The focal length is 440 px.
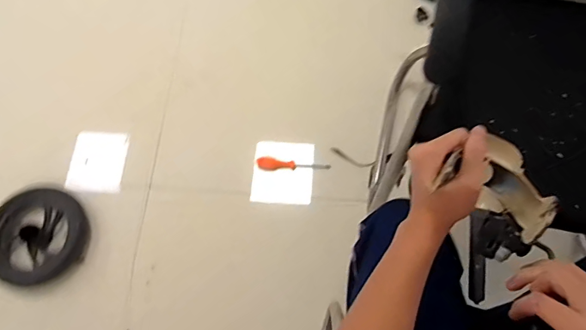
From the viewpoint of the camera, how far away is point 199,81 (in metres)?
1.372

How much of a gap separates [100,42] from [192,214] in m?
0.690

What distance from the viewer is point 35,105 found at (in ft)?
4.521

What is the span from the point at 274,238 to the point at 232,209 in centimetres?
14.9

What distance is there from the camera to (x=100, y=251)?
113.6 cm

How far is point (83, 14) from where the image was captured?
1.436 meters

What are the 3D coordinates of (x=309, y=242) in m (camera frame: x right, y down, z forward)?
(0.047, 0.226, 1.269)

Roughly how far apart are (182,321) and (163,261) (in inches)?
6.29

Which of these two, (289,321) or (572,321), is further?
(289,321)

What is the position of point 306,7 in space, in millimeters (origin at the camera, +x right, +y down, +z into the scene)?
(49, -552, 1524)

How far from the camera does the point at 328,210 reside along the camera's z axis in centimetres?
126.7

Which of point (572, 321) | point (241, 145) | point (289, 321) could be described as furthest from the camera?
point (241, 145)

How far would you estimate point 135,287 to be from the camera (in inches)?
43.71

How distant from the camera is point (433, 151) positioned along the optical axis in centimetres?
44.1

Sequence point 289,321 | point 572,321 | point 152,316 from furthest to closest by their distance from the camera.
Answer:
point 289,321, point 152,316, point 572,321

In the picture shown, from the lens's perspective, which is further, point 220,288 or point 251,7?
point 251,7

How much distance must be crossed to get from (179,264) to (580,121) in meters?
0.961

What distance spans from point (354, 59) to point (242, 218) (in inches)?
28.69

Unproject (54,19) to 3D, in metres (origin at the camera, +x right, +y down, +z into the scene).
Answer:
(-0.778, -0.474, 1.422)

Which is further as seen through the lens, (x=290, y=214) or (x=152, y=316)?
(x=290, y=214)

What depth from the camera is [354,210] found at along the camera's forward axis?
1.245m

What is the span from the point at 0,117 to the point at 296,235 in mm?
985

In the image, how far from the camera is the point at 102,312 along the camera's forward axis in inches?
42.56
